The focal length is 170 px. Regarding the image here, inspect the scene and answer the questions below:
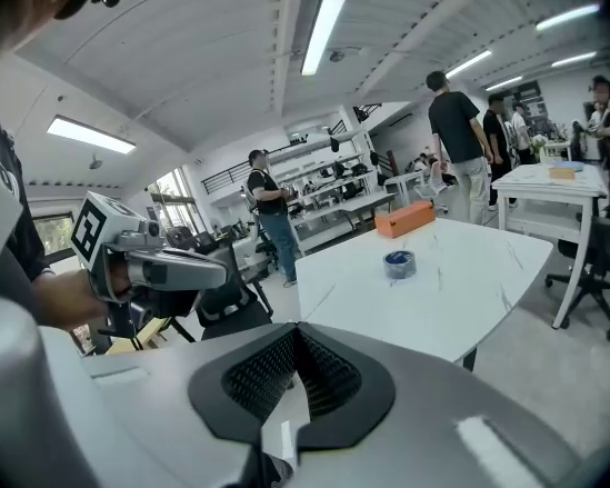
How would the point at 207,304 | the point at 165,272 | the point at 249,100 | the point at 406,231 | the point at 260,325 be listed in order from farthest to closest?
the point at 249,100 → the point at 207,304 → the point at 260,325 → the point at 406,231 → the point at 165,272

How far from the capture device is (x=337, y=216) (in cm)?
389.5

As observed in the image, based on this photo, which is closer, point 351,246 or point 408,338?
point 408,338

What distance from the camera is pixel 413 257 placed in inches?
16.46

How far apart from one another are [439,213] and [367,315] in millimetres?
3048

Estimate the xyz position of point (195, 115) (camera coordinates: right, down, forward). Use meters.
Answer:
(-1.703, -2.010, 1.921)

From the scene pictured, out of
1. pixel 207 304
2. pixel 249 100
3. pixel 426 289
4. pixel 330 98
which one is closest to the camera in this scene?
pixel 426 289

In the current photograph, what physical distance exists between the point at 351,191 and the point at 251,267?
2.684 metres

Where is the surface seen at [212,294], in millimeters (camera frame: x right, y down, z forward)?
(-696, 382, 1147)

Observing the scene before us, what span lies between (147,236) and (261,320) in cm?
96.0

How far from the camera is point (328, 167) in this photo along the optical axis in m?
2.908

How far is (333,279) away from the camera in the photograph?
1.830 feet

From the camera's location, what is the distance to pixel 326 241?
298.6 centimetres

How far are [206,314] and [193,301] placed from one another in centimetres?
121.9

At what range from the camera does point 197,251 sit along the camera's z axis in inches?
43.85

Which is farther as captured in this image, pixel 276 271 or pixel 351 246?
pixel 276 271

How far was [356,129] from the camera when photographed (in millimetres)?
2813

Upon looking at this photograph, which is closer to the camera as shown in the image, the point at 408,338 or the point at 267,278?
the point at 408,338

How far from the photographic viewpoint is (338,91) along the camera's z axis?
273.8 centimetres

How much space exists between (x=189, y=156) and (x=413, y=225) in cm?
381.6

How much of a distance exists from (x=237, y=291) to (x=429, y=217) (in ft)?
4.298

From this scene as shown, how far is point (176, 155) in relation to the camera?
2.568 metres

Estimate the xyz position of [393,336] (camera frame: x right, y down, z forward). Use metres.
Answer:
(0.171, 0.177, 0.280)
